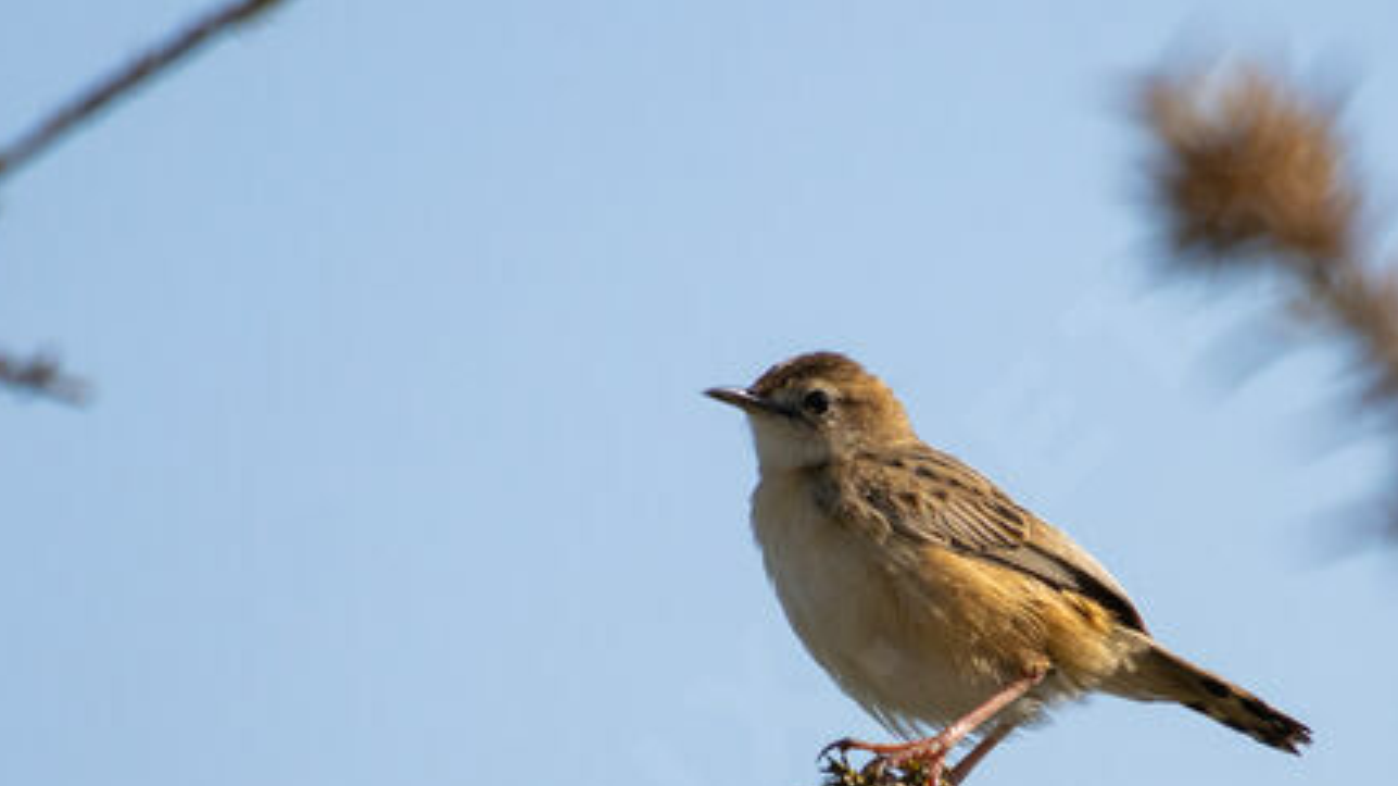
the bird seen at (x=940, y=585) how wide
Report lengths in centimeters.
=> Looks like 4.5 cm.
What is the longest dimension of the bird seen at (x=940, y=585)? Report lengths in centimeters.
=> That's around 10.2 cm.
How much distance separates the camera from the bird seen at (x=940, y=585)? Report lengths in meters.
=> I'd say 0.503 m.
